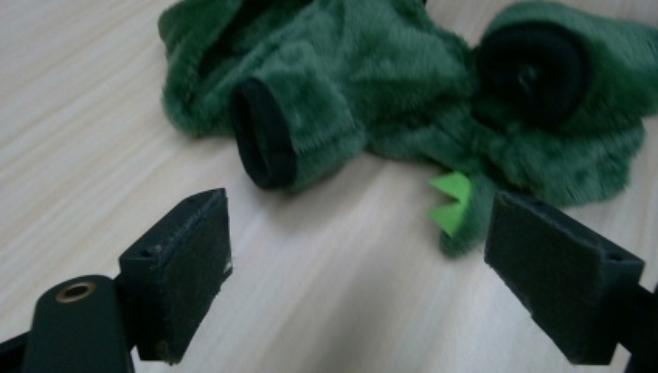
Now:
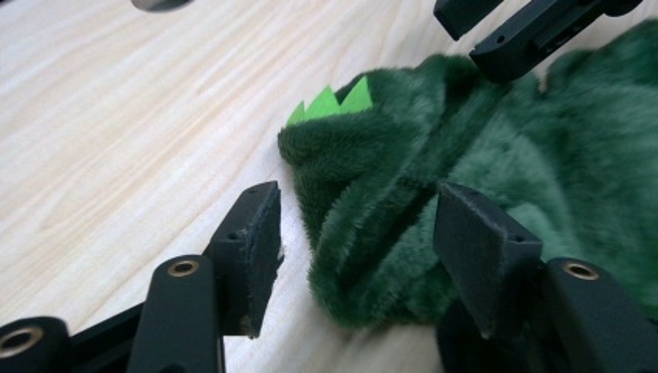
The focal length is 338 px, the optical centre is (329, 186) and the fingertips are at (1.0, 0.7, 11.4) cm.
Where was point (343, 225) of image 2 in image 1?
[184, 60]
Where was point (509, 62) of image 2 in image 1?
out of view
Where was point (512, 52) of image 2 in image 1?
out of view
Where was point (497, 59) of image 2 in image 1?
out of view
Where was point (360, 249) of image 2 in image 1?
[200, 80]
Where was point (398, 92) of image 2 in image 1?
out of view
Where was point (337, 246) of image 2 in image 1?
[180, 75]
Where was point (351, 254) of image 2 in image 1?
[191, 82]
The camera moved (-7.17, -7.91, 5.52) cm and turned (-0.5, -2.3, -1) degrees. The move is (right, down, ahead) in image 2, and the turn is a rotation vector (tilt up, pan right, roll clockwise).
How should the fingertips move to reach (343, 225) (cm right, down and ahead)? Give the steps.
In image 1: (184, 60)
Lens distortion: small
Corrected for the turn = (184, 60) rotated by (0.5, 2.3, 1) degrees = (202, 56)
Shift in y = 56 - 225 = -169 px
Pixels from centre = 56 - 186 = -130 px
Depth = (focal length × move down - pixels from centre × move ahead) / shift = (338 × (-7.91) - (-130) × 5.52) / (-169) = (-2673.58 - (-717.6)) / (-169) = -1955.98 / (-169) = 11.6 cm
Right of the camera = (x - centre x) × depth / focal length = (343 - 329) × 11.6 / 338 = 0.5 cm
Down from the camera = (y - centre y) × depth / focal length = (225 - 186) × 11.6 / 338 = 1.3 cm
Offset = (right, down, depth) - fingertips = (0.5, 1.3, 11.6) - (1.0, 0.7, 11.4) = (-0.5, 0.6, 0.2) cm
Between the fingers? yes
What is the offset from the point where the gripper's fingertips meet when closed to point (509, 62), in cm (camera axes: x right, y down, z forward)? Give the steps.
In image 1: out of view, so can't triangulate
Estimated depth ≈ 13.1 cm
Right of the camera = (x - centre x) × depth / focal length = (509 - 329) × 13.1 / 338 = 7.0 cm
Down from the camera = (y - centre y) × depth / focal length = (62 - 186) × 13.1 / 338 = -4.8 cm
Offset = (right, down, depth) - fingertips = (7.0, -4.8, 13.1) - (1.0, 0.7, 11.4) = (6.0, -5.5, 1.7) cm
Between the fingers? no
